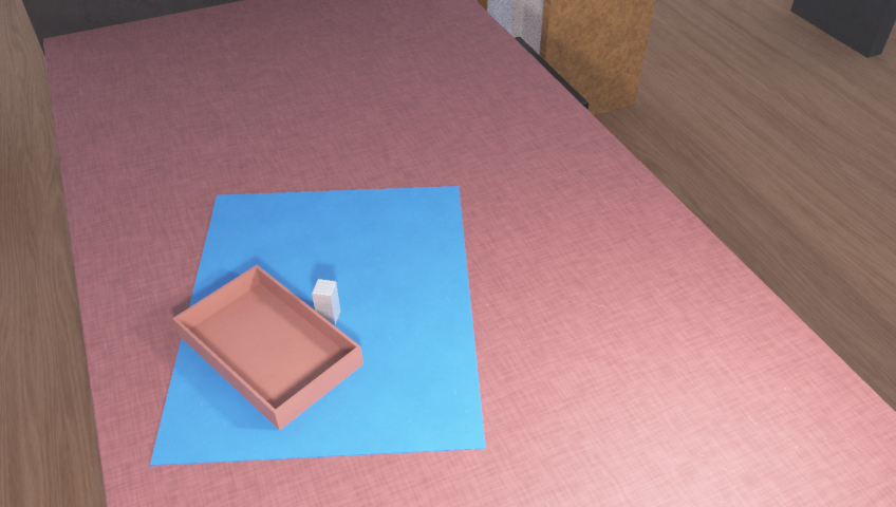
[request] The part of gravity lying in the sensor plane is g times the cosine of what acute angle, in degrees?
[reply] 44
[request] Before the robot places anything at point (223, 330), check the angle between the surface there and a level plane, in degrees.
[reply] 0
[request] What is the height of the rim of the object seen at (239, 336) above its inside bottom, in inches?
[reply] 1.4
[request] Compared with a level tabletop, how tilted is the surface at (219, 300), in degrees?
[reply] 90
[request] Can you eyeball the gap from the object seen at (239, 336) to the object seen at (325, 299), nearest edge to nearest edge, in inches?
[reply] 0.2
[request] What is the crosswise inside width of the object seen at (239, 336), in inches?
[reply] 5.7
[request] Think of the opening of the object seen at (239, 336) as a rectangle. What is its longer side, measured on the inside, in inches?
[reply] 9.2
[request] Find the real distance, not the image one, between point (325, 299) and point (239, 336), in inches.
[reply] 5.7
